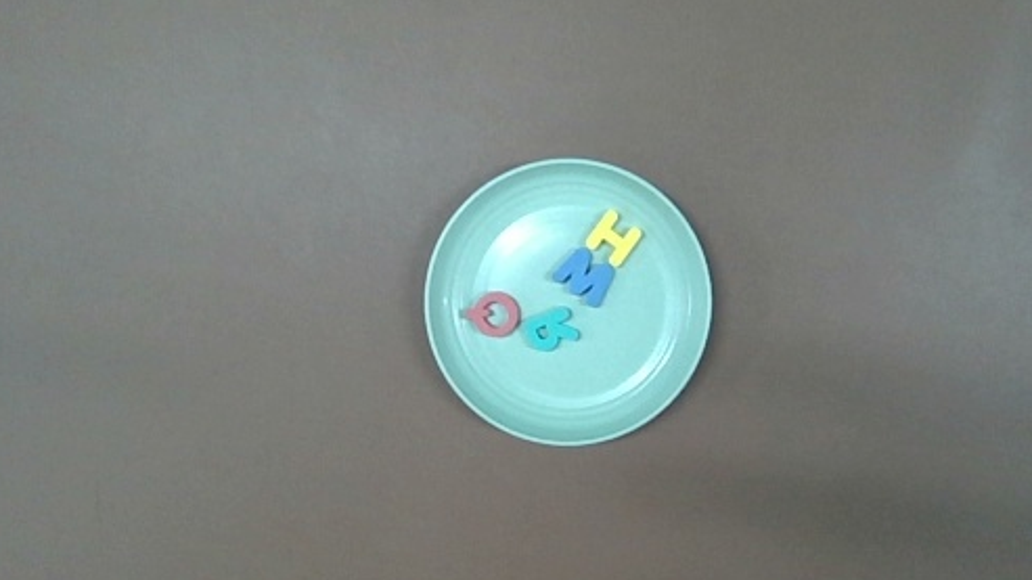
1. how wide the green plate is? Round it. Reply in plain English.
Probably around 20 centimeters.
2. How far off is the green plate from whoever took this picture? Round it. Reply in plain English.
59 centimeters.
